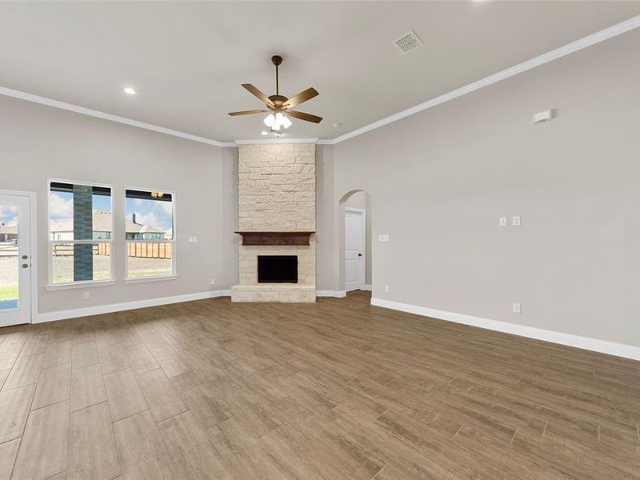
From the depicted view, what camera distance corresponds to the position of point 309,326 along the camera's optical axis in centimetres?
406

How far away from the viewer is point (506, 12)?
2802 mm

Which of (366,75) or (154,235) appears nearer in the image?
(366,75)

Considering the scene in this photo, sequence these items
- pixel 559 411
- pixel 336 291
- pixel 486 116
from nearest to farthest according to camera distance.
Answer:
pixel 559 411 < pixel 486 116 < pixel 336 291

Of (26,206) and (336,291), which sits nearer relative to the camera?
(26,206)

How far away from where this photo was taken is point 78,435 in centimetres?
175

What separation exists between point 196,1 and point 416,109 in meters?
3.57

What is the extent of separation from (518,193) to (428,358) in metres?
2.48

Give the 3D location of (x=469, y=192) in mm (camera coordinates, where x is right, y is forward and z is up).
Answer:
(2210, 4210, 709)

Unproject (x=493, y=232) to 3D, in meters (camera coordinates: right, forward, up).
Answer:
(2.41, 3.97, 0.11)

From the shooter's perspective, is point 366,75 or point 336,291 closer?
point 366,75

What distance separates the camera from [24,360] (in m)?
2.83

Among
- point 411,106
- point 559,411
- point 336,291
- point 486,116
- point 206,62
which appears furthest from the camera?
point 336,291

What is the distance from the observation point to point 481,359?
298cm

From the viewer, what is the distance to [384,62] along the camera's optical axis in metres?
3.51

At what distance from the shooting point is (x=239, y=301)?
5584 mm

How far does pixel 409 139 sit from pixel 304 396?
14.4 ft

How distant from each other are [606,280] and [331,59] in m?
4.03

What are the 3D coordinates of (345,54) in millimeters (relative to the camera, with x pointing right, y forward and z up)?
(295, 3358, 2239)

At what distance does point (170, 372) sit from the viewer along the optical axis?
8.53ft

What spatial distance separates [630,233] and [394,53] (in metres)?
3.23

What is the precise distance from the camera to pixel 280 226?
606 cm

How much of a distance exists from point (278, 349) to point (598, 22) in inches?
193
